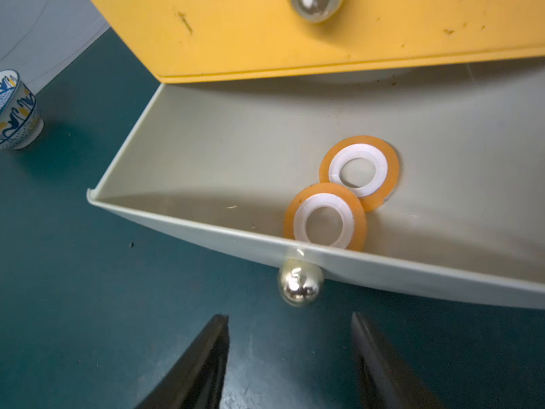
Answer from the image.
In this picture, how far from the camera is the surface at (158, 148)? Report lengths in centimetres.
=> Looks like 14.7 centimetres.
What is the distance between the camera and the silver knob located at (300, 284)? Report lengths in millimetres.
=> It's about 109 millimetres away.
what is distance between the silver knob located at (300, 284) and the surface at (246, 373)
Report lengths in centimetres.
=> 9.2 centimetres or so.
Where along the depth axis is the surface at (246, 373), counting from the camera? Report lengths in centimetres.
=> Its depth is about 15.8 centimetres.
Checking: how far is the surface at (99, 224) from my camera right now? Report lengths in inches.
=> Approximately 9.7 inches.
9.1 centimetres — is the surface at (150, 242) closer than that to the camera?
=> Nope.
